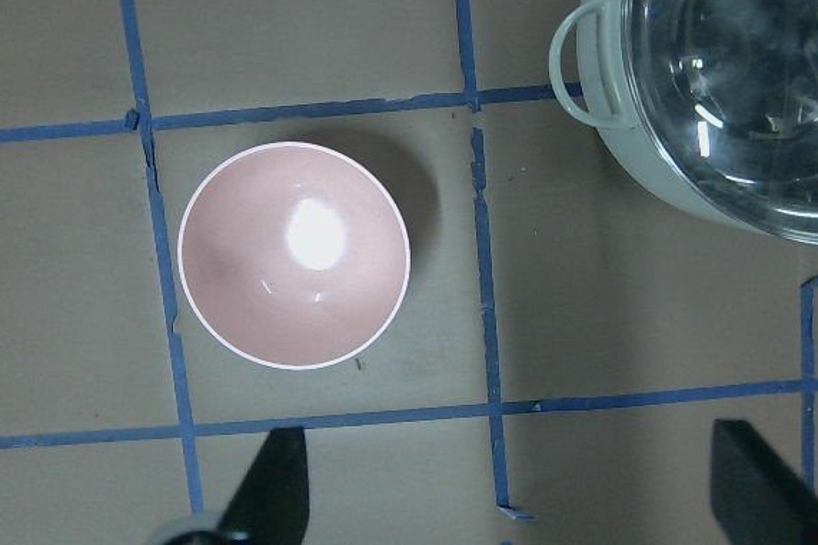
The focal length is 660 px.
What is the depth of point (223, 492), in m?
0.521
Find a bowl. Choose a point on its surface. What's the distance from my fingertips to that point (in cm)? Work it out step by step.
Where the fingertips would meet: pixel (504, 442), depth: about 16.0 cm
Bowl: pixel (295, 252), depth: about 48.3 cm
Ahead = object depth - fingertip depth = 48.3 - 16.0 = 32.3 cm
Right of the fingertips: about -12.7 cm
Down from the fingertips: about -2.2 cm
Straight-line distance = sqrt(ahead^2 + right^2 + down^2) = sqrt(32.3^2 + (-12.7)^2 + (-2.2)^2) = 34.8 cm
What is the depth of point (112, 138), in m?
0.483
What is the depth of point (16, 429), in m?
0.515
